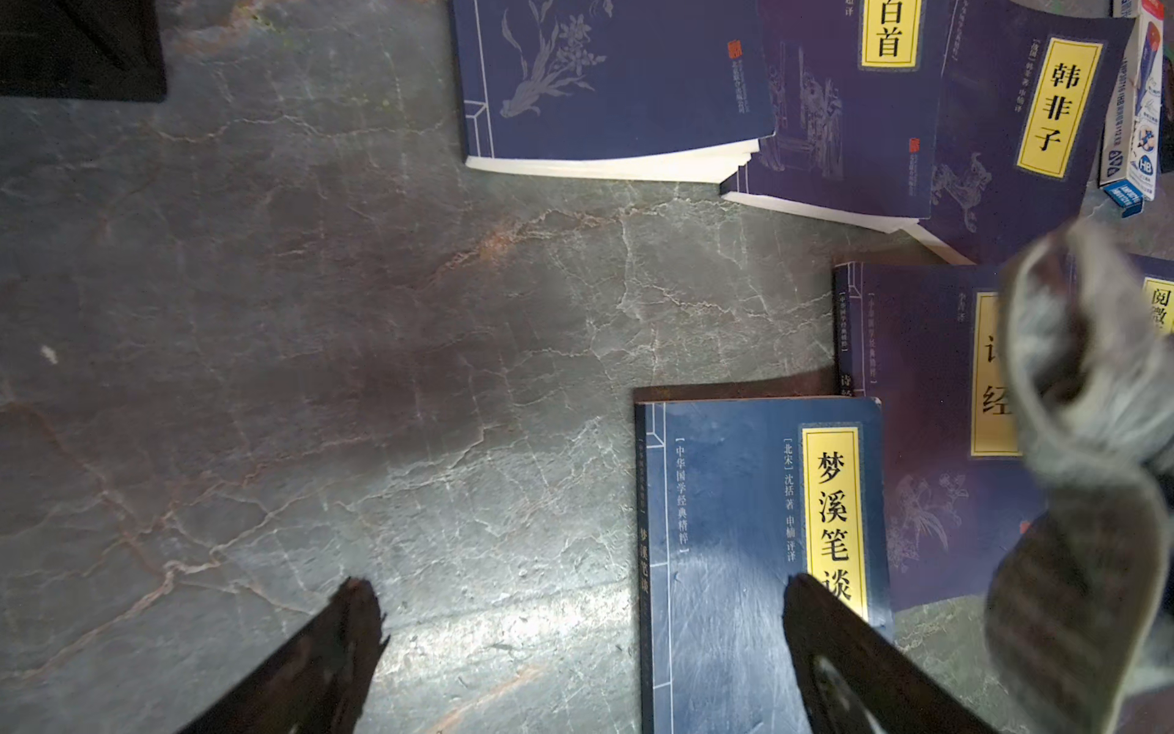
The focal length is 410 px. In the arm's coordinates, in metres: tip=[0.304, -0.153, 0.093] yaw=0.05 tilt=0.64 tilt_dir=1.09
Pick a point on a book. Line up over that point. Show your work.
Book: pixel (601, 87)
Going straight down, the gripper lands at: (513, 508)
Error right in the image ≈ 0.031 m
Error up in the image ≈ 0.166 m
Image right, in the arm's axes = (cos(yaw), sin(yaw)) = (cos(0.05), sin(0.05)) = (0.999, 0.050)
Image up, in the arm's axes = (-sin(yaw), cos(yaw)) = (-0.050, 0.999)
Move = error right × image right + error up × image up = 0.031 × (0.999, 0.050) + 0.166 × (-0.050, 0.999) = (0.023, 0.167) m
Goal = tip + move = (0.304, -0.153) + (0.023, 0.167) = (0.327, 0.014) m
Distance to move = √(0.023² + 0.167²) = 0.169 m
Already lined up (within 0.02 m)? 0.169 ≥ 0.02, so no
